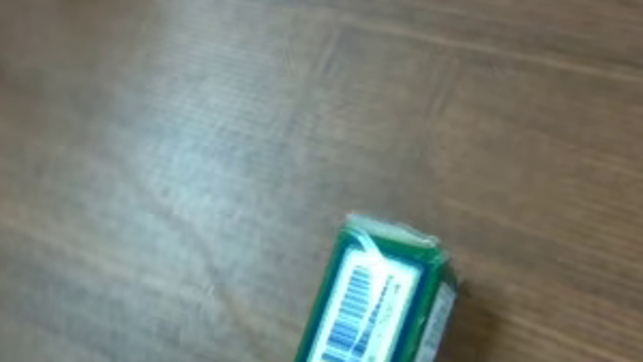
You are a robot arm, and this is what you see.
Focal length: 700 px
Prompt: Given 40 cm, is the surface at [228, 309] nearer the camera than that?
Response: Yes

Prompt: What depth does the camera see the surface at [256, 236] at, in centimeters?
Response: 20.0 cm

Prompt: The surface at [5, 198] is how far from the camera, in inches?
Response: 8.8 in

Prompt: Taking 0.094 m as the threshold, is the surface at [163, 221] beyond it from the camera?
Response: Yes

